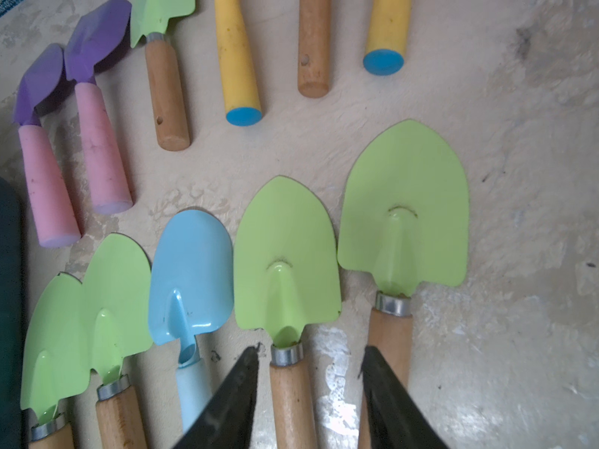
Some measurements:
### Give the vector from the gripper fingertips to the green shovels in inches, in the camera frame with x right, y forward, z up.
(-0.7, 3.1, 1.2)

### camera frame (x right, y forward, z up): where is the pink handles relative to the fingertip point, in inches?
(-6.6, 4.1, 3.9)

